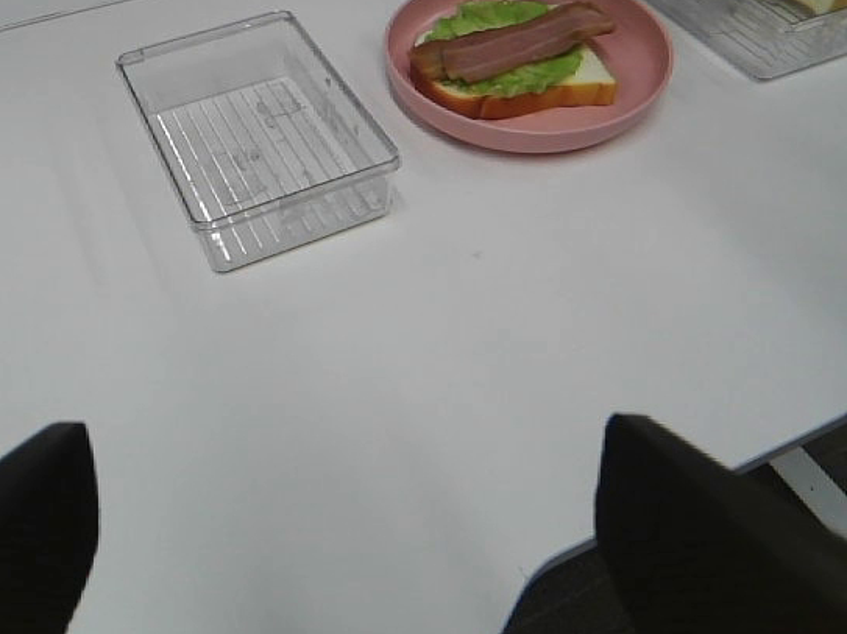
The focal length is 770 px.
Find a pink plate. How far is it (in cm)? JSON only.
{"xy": [637, 53], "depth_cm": 58.2}
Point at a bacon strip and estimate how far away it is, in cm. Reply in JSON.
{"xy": [470, 58], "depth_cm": 55.1}
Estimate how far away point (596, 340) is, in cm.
43.4
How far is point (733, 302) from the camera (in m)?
0.448
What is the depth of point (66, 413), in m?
0.412
